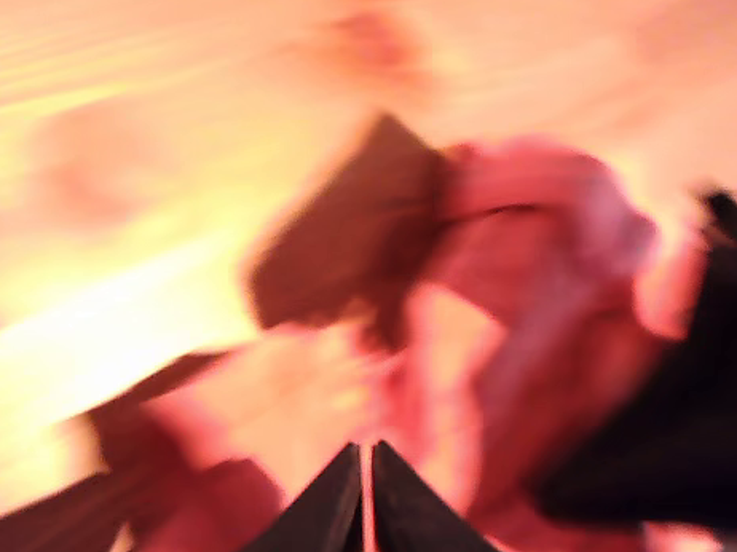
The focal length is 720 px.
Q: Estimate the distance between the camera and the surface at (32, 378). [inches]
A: 7.2
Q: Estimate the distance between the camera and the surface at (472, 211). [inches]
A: 10.4
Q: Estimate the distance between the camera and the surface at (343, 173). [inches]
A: 10.0
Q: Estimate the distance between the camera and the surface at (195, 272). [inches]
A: 8.5
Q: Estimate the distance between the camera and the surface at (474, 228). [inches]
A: 10.4
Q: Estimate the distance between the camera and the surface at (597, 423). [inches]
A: 8.2
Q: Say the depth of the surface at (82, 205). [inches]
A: 7.9
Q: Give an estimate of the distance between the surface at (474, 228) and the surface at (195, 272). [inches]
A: 4.1
